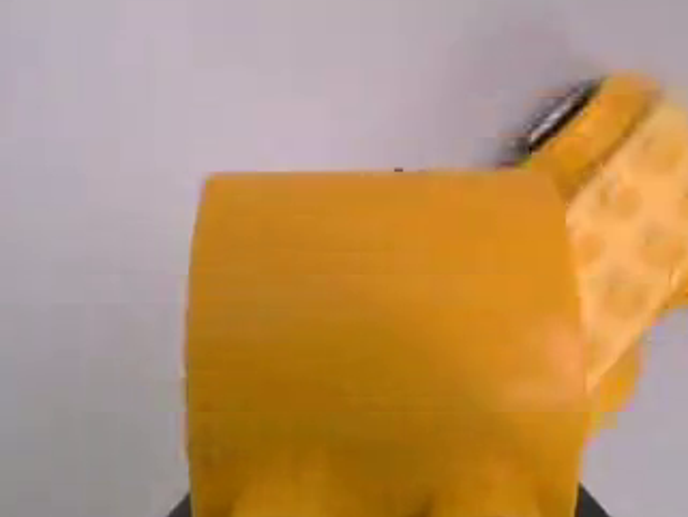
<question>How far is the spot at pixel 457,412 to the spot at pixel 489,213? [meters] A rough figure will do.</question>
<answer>0.02m.</answer>
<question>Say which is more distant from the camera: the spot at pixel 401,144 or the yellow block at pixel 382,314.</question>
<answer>The spot at pixel 401,144.</answer>
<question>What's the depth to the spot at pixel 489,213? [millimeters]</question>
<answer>80mm.</answer>
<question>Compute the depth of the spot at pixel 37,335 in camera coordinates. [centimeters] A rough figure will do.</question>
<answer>20cm.</answer>
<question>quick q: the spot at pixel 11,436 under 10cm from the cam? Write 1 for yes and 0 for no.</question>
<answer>0</answer>
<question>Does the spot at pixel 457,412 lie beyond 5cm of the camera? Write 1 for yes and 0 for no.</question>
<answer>1</answer>
